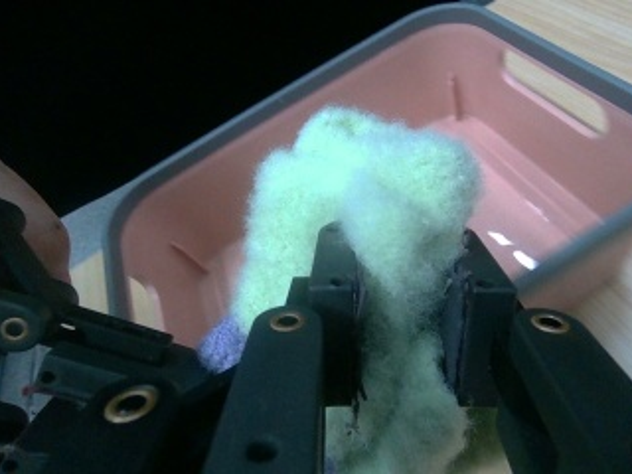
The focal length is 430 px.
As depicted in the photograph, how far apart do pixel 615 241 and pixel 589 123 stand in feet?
0.317

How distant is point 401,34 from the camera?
0.916 ft

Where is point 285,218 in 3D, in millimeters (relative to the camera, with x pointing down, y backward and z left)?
(-4, -93, 6)

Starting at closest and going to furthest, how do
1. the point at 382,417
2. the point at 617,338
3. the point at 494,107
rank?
1. the point at 382,417
2. the point at 617,338
3. the point at 494,107

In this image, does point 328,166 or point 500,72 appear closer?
point 328,166

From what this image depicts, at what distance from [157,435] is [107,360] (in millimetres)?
40

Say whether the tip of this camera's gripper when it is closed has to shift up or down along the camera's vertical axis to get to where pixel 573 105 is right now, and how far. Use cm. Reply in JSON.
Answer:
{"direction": "up", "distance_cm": 8.4}

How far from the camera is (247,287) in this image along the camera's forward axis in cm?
9.7

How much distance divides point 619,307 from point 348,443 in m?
0.203

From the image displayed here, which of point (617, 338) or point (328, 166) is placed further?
point (617, 338)

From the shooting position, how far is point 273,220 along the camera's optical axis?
9.4cm

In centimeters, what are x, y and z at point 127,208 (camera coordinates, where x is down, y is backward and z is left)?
(-1.8, -28.1, 11.9)

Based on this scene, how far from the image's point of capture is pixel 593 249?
0.514ft

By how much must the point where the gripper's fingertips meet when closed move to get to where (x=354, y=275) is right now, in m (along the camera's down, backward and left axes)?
(-0.002, 0.034, 0.011)

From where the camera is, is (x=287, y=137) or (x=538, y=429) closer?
(x=538, y=429)

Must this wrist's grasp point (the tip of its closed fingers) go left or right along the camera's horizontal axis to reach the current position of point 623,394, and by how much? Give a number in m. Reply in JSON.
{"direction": "right", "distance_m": 0.022}

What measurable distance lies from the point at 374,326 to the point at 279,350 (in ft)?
0.089

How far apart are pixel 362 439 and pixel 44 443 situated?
7.4cm

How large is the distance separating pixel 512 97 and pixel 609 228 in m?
0.142

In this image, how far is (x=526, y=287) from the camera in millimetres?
155

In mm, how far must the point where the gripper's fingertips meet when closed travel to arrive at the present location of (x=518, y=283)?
71

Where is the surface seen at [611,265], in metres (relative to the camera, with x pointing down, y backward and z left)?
(0.014, -0.202, -0.148)

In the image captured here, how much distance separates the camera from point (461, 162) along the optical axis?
8.5 centimetres

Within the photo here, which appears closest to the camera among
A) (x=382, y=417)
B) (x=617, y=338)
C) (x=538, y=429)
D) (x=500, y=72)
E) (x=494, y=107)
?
(x=538, y=429)

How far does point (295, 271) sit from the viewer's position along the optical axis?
9.4cm

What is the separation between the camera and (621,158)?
0.201 meters

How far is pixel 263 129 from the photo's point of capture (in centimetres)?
28.7
